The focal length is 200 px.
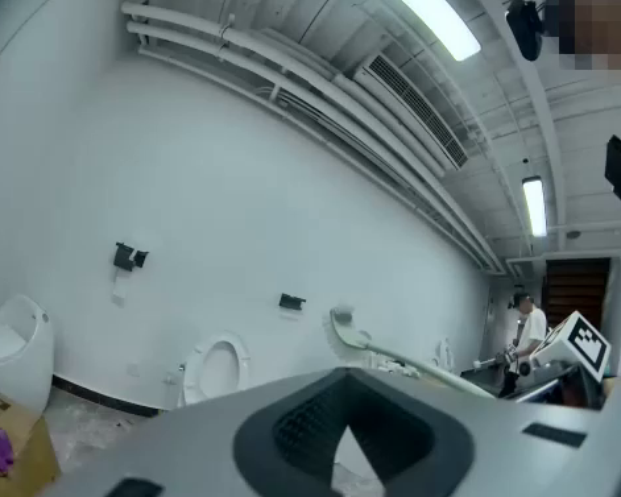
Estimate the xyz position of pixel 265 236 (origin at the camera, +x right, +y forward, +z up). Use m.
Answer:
(-0.342, 1.540, 0.092)

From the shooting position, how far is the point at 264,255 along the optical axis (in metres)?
1.518

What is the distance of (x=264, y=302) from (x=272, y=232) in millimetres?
534

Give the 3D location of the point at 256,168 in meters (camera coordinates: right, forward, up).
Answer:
(-0.440, 1.570, 0.641)

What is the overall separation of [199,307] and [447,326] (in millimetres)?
3280

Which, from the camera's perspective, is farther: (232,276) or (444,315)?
(444,315)

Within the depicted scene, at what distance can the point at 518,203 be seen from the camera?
1.676m

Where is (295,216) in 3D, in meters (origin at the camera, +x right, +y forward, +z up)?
(-0.122, 1.666, 0.262)

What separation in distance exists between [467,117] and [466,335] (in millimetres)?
3621

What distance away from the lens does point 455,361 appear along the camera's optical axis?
2583mm

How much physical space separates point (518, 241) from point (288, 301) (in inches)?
158.21

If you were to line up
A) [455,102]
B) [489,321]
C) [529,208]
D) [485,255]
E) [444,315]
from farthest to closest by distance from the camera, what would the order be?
[489,321], [485,255], [444,315], [529,208], [455,102]

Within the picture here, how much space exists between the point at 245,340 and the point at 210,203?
1010 millimetres

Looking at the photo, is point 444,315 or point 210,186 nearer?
point 210,186

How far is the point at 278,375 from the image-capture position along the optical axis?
55.52 inches

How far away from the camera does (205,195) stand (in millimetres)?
1380

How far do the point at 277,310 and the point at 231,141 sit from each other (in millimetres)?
1369

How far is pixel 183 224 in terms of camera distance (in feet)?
4.262

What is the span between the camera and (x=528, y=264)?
8.140 feet

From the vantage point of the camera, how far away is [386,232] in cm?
211.0

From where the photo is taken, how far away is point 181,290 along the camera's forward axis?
1.239 m

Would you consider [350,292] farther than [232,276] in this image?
Yes

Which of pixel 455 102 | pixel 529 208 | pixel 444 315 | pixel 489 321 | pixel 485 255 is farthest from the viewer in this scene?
pixel 489 321
